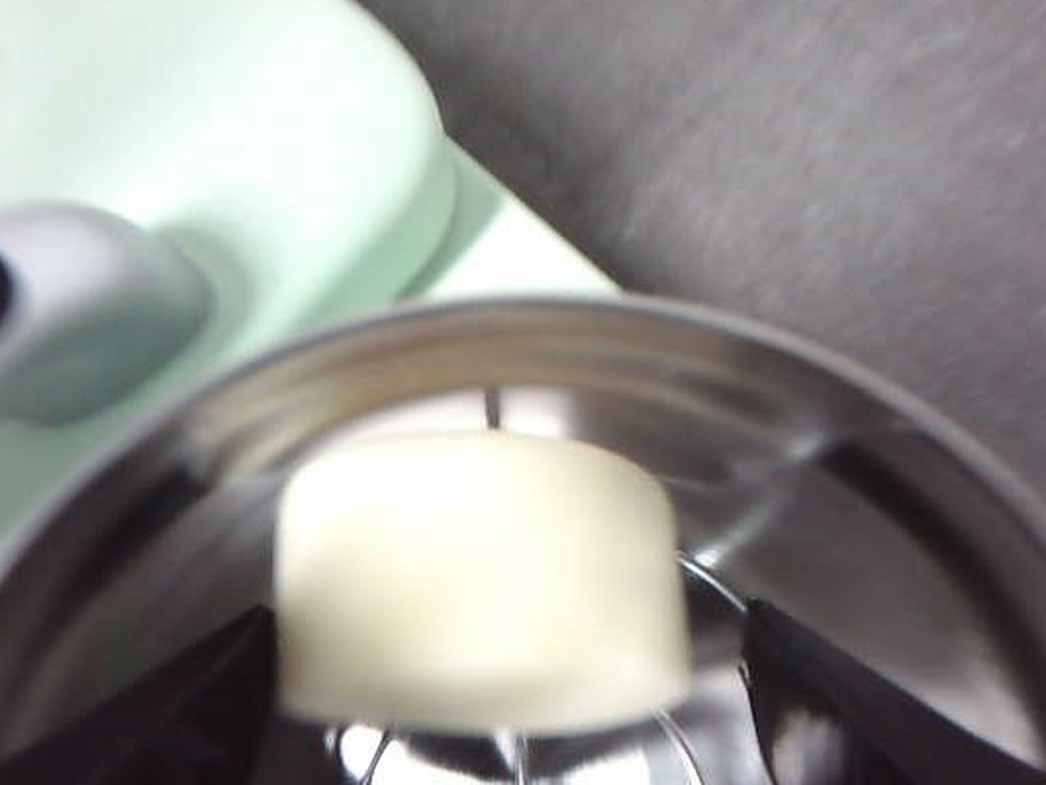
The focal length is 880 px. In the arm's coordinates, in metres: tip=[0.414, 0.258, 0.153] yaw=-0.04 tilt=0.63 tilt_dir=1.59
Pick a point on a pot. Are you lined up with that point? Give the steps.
Pot: pixel (651, 337)
Spot straight below the gripper: (516, 633)
Error right in the image ≈ 0.017 m
Error up in the image ≈ 0.036 m
Image right, in the arm's axes = (cos(yaw), sin(yaw)) = (cos(-0.04), sin(-0.04)) = (0.999, -0.040)
Image up, in the arm's axes = (-sin(yaw), cos(yaw)) = (0.040, 0.999)
Move = error right × image right + error up × image up = 0.017 × (0.999, -0.040) + 0.036 × (0.040, 0.999) = (0.018, 0.035) m
Target = tip + move = (0.414, 0.258) + (0.018, 0.035) = (0.432, 0.293) m
Distance to move = √(0.018² + 0.035²) = 0.039 m
Lined up (within 0.02 m)? 0.039 ≥ 0.02, so no
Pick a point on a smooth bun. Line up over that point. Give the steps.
Smooth bun: pixel (476, 572)
Spot straight below the gripper: (516, 633)
Error right in the image ≈ -0.004 m
Error up in the image ≈ 0.008 m
Image right, in the arm's axes = (cos(yaw), sin(yaw)) = (cos(-0.04), sin(-0.04)) = (0.999, -0.040)
Image up, in the arm's axes = (-sin(yaw), cos(yaw)) = (0.040, 0.999)
Move = error right × image right + error up × image up = -0.004 × (0.999, -0.040) + 0.008 × (0.040, 0.999) = (-0.004, 0.008) m
Target = tip + move = (0.414, 0.258) + (-0.004, 0.008) = (0.410, 0.266) m
Distance to move = √((-0.004)² + 0.008²) = 0.009 m
Lined up already (within 0.02 m)? 0.009 < 0.02, so yes
